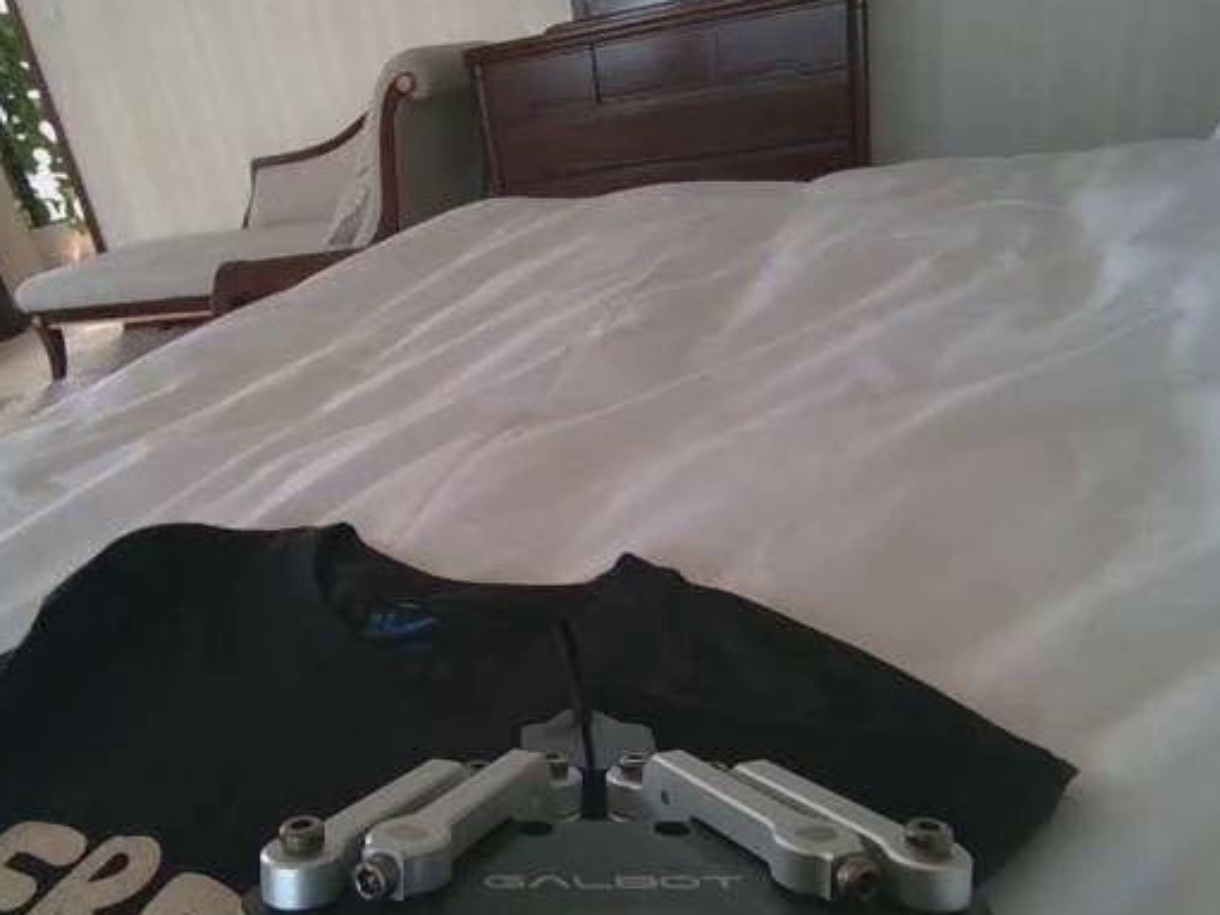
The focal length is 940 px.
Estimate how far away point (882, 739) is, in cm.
30.9
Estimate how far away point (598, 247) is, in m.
1.02
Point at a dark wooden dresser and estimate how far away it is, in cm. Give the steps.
Position in the image: (741, 87)
Edges: (482, 105), (867, 73)
Span in pixels = √((867 - 482)² + (105 - 73)²) = 386 px
Physical span ≈ 112.8 cm
Depth = focal length × physical span / span in pixels = 940 × 112.8 / 386 = 274.7 cm
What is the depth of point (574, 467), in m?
0.53
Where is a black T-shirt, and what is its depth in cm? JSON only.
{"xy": [216, 684], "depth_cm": 39.0}
